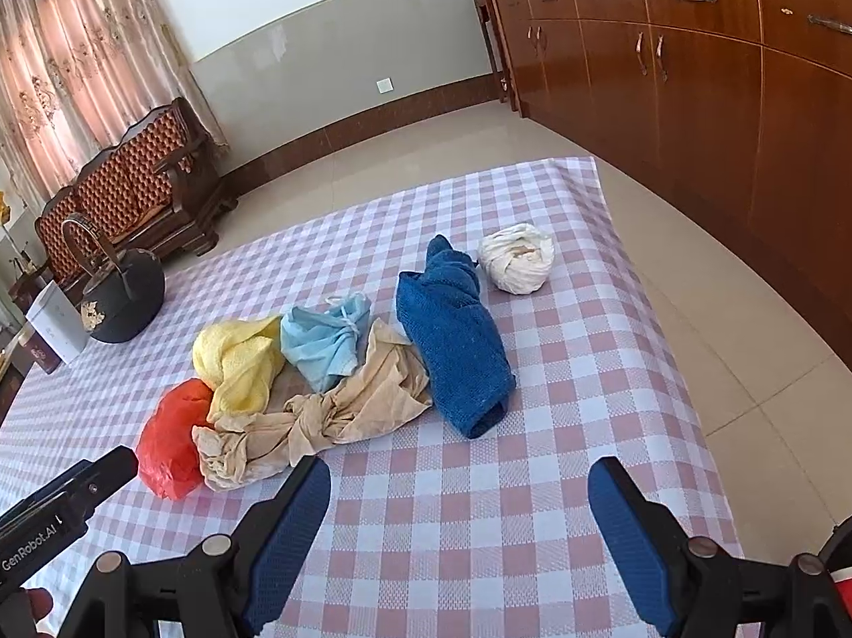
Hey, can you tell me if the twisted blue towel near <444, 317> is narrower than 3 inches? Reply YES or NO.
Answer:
YES.
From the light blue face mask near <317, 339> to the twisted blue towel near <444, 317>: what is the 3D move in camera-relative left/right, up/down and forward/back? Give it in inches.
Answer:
3.2 to the right, 0.4 up, 1.3 back
